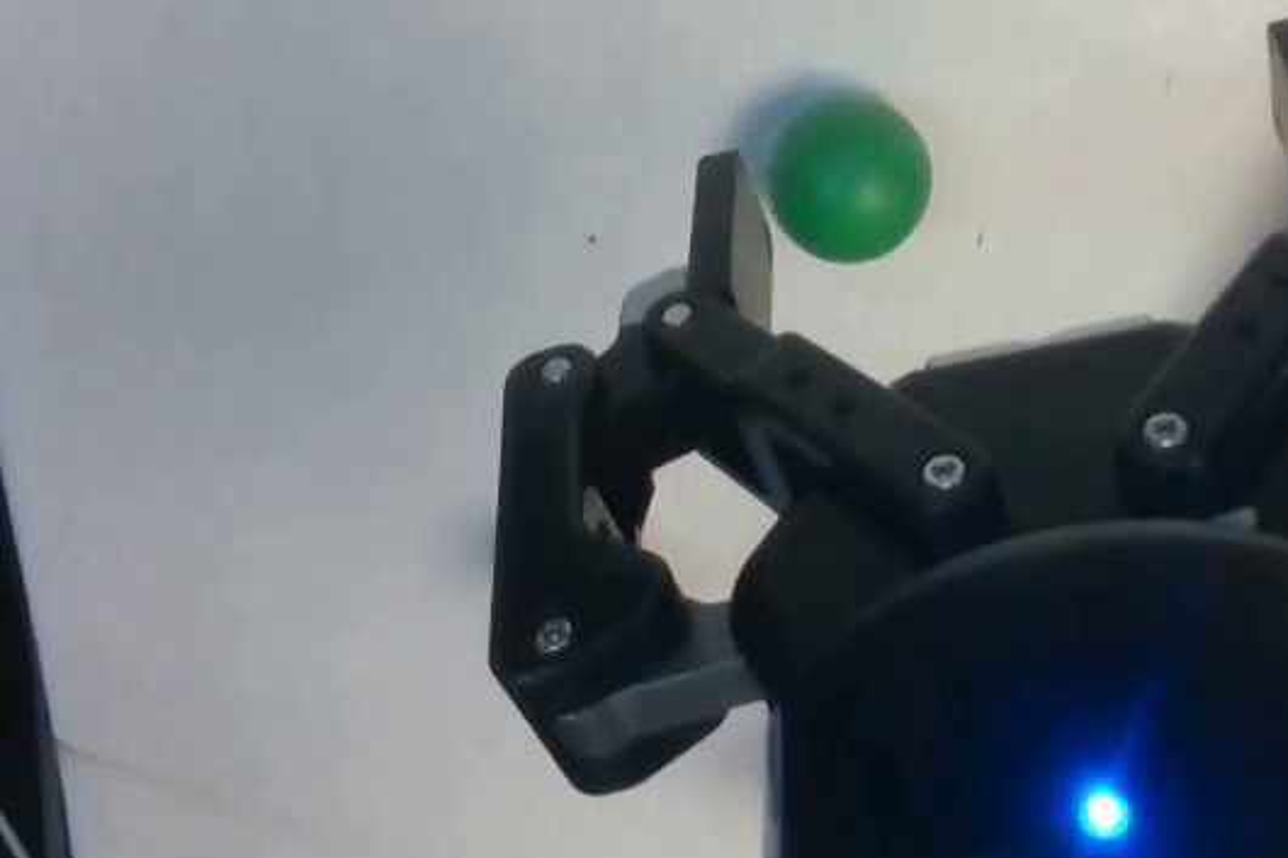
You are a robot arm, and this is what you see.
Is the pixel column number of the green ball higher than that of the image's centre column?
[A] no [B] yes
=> B
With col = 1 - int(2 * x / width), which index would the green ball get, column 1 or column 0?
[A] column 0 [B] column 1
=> A
